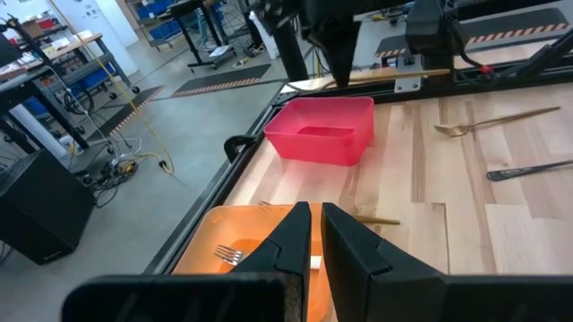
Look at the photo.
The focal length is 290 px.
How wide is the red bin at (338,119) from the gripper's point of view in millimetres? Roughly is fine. Around 202 mm
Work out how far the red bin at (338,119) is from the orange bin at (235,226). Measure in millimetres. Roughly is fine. Around 298 mm
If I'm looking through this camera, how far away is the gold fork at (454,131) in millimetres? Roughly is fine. Around 485 mm
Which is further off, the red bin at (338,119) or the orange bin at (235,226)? The red bin
